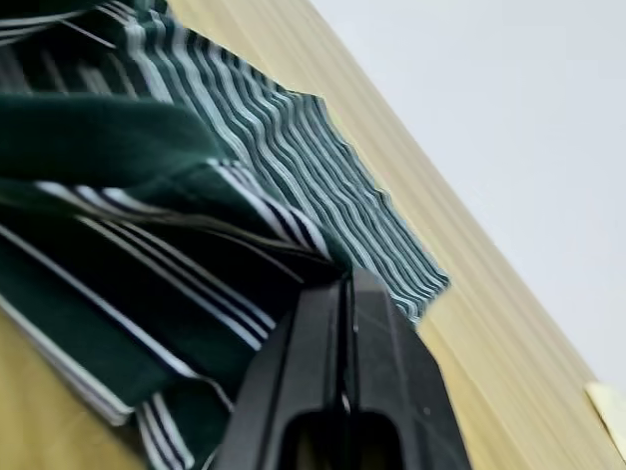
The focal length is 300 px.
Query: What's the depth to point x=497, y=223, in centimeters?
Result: Point x=497, y=223 sits about 58.3 centimeters away.
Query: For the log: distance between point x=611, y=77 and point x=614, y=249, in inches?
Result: Roughly 11.2 inches in a straight line.
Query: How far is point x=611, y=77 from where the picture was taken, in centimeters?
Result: Approximately 49.2 centimeters.
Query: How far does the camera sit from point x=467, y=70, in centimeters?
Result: 58.6 centimeters or so.
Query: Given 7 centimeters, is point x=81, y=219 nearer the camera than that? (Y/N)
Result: N.
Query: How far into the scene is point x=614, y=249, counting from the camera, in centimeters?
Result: It's about 51.1 centimeters away.
